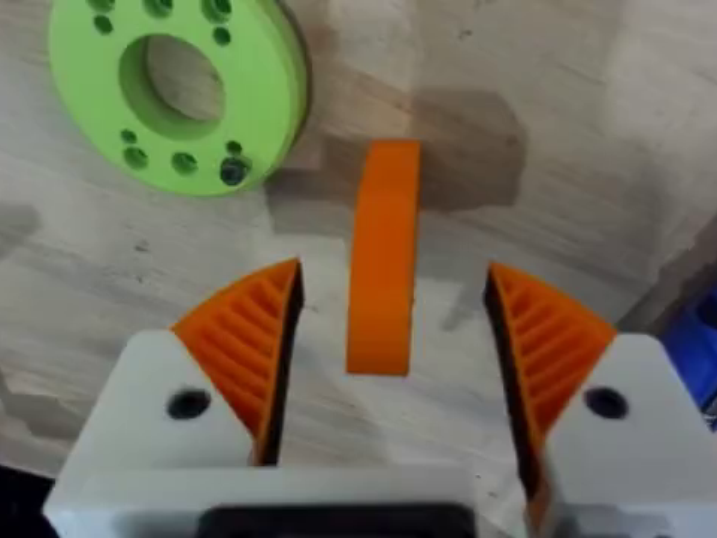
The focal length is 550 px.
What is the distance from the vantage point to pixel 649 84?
0.191m

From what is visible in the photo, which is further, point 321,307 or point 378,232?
point 321,307

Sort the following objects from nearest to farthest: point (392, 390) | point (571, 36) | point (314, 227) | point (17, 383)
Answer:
point (571, 36) < point (314, 227) < point (392, 390) < point (17, 383)

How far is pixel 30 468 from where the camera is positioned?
15.84 inches

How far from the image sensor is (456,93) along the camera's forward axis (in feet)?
0.663

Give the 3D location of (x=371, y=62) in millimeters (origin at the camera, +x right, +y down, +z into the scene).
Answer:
(5, -76, 199)

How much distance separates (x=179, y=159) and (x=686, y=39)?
0.188m

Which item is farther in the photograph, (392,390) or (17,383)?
(17,383)

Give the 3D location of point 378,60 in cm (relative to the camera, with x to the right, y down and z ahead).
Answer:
(0.7, -7.6, 19.9)

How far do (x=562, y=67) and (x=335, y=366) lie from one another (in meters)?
0.187

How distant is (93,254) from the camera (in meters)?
0.273

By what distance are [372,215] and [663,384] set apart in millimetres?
95

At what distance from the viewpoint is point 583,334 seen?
4.84 inches

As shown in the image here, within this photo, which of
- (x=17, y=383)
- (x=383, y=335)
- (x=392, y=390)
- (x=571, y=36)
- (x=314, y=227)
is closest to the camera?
(x=383, y=335)

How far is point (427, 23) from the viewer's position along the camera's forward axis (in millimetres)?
189

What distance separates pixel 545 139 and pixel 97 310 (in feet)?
0.784

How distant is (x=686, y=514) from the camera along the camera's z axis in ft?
0.278

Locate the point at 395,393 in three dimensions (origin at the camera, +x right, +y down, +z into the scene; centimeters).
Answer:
(2.1, 7.0, 30.8)

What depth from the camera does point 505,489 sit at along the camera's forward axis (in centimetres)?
35.2

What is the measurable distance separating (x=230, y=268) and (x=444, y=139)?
0.396 feet

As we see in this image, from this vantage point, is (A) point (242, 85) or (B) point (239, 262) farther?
(B) point (239, 262)

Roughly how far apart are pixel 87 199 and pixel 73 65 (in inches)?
2.92

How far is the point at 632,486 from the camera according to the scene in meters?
0.087
